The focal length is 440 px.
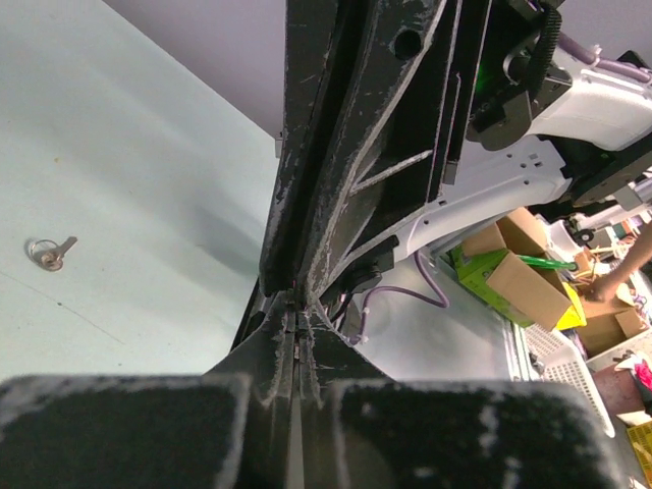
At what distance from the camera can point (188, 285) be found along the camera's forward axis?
0.453 meters

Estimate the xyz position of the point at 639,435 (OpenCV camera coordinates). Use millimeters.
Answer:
(2067, 1264, 2979)

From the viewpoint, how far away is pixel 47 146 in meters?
0.423

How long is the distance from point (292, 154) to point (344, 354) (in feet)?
0.209

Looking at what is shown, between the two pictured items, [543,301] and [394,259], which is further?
[543,301]

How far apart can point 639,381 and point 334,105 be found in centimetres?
365.5

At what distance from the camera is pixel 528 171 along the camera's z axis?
1.477 ft

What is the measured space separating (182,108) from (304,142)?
52.9cm

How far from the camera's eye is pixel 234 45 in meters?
0.666

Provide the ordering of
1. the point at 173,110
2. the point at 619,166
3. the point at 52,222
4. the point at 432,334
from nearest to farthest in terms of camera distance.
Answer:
the point at 52,222 → the point at 619,166 → the point at 173,110 → the point at 432,334

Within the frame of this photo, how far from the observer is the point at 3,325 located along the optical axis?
32.0cm

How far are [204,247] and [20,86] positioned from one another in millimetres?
253

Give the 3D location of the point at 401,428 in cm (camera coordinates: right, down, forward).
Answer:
(0.5, 1.3, 3.2)

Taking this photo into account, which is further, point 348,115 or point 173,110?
point 173,110

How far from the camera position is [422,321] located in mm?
714

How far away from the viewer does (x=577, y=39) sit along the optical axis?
25.00 inches

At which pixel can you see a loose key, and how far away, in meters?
[50,254], 0.370 meters

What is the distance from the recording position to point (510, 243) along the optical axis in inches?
38.26
